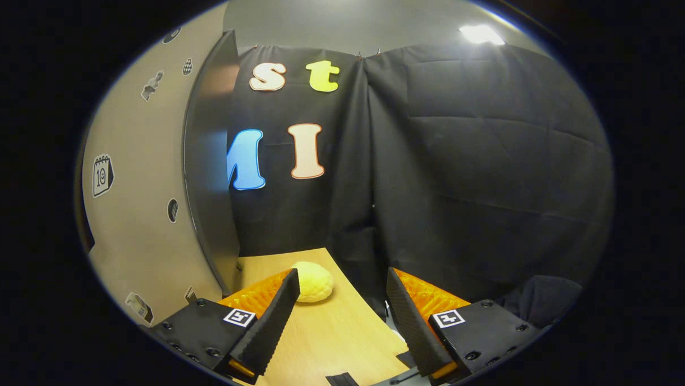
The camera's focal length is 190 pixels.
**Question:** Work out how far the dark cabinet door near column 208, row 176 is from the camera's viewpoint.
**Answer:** 35.8 centimetres

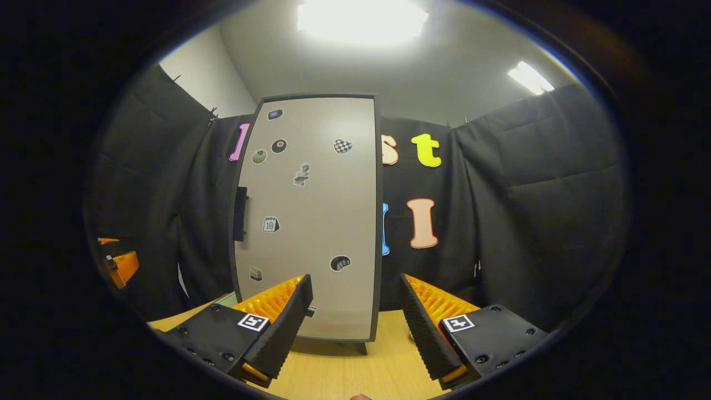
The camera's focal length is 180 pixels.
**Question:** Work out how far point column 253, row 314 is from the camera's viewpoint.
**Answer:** 7.3 centimetres

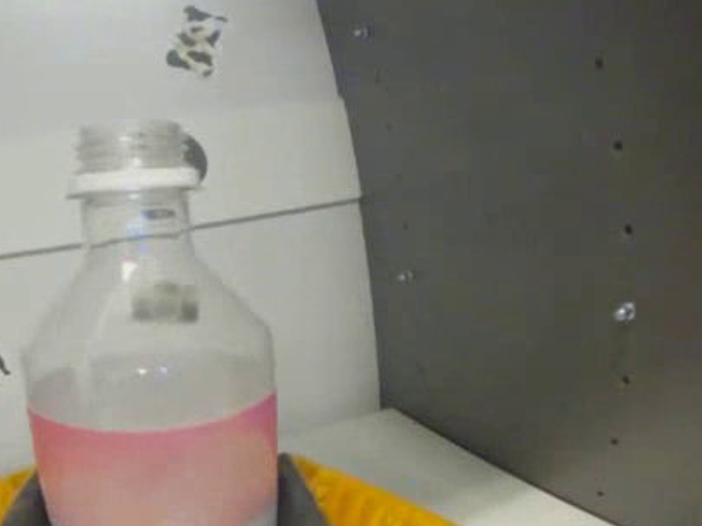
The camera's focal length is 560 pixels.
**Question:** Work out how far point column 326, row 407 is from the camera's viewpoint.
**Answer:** 38.2 centimetres

